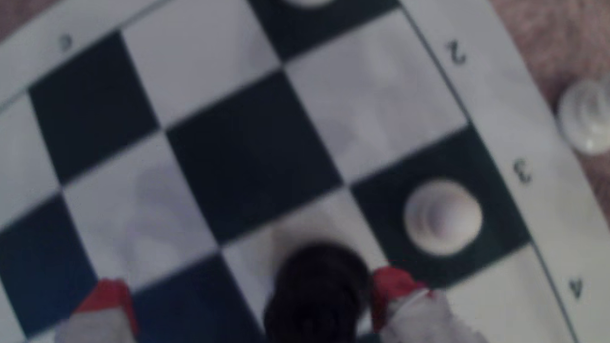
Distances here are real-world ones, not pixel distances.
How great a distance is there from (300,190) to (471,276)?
50mm

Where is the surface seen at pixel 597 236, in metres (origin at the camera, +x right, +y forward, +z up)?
(0.081, 0.135, -0.018)

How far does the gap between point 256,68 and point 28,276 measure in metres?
0.095

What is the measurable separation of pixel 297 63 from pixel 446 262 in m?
0.066

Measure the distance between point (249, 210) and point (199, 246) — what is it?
17 mm

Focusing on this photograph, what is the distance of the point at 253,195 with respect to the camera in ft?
0.480

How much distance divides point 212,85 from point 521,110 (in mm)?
85

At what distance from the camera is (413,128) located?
0.472 ft

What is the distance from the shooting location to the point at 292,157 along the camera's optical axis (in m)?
0.146

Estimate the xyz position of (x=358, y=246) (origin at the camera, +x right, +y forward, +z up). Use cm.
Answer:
(1.4, 14.2, -1.9)

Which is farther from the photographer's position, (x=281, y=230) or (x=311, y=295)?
(x=281, y=230)

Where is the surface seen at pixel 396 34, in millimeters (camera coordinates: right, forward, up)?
(25, 147, 37)

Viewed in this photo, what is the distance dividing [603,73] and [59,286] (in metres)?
0.173

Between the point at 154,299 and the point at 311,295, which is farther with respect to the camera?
the point at 154,299

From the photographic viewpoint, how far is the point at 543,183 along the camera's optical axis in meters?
0.139

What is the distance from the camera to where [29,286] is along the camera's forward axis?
0.493 feet

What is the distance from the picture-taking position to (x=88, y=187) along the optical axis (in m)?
0.151

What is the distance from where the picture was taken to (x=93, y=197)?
151 millimetres

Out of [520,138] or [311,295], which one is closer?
[311,295]

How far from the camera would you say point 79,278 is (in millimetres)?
149

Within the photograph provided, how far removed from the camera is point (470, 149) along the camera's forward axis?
0.142 m
